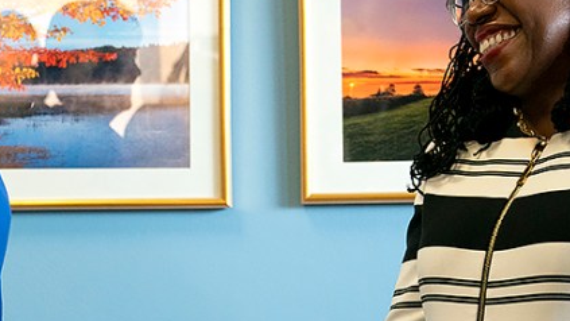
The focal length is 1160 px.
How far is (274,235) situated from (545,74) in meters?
1.18

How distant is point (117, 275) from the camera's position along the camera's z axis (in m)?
2.54

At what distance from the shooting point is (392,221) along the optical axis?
8.42 ft

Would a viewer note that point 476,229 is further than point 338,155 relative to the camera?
No

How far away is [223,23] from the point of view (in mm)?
2507

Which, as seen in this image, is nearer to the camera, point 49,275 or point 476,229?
point 476,229

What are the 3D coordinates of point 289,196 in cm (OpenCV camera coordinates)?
(1, 8, 255)

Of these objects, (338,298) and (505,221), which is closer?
(505,221)

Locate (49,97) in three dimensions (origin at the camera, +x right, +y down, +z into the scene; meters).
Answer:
(-0.52, -0.14, 2.52)

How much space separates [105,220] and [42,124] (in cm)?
25

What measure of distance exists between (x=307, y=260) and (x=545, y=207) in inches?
49.3

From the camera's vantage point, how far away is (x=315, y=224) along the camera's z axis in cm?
256

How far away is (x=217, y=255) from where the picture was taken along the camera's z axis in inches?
100

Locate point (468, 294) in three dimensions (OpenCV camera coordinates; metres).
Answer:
(0.21, 0.16, 1.38)

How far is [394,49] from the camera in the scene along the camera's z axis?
8.39 ft

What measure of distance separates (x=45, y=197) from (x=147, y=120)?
0.28 metres

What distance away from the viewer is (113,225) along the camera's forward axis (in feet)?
8.32

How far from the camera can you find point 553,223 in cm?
132

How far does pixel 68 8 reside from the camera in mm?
2517

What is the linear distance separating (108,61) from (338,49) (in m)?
0.50

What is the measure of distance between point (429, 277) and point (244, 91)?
1.17 m
